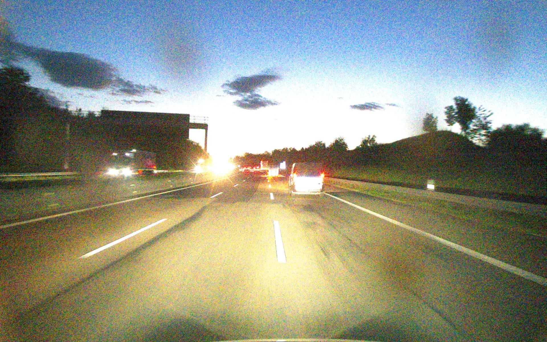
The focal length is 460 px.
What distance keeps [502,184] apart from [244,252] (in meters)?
18.1

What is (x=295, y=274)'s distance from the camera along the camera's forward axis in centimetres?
703

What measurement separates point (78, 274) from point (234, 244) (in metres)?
3.64

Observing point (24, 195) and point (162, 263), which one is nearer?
point (162, 263)

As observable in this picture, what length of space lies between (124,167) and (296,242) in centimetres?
6259

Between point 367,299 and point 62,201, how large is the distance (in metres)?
15.9

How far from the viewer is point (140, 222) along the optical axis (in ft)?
44.2

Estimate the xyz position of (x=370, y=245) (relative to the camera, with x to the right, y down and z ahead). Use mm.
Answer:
(1953, 1552, 9741)

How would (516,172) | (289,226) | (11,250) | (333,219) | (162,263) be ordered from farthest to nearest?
(516,172)
(333,219)
(289,226)
(11,250)
(162,263)

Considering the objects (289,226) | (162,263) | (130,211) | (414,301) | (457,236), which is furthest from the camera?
(130,211)

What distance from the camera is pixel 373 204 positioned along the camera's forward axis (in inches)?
866

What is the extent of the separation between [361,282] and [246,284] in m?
1.64

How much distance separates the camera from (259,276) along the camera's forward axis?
269 inches

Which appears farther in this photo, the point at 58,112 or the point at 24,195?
the point at 58,112

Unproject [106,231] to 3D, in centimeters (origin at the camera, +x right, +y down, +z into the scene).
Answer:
(-424, 148, 1134)

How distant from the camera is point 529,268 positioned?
25.1ft

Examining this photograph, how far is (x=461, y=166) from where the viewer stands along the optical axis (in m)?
32.2

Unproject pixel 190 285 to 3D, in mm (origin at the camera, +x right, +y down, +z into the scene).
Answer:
(-1181, 1511, 6229)

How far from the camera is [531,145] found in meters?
33.6

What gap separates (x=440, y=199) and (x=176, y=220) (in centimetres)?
1426

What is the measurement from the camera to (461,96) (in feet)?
251

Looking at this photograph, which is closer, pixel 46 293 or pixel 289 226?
pixel 46 293

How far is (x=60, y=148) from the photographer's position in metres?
69.5
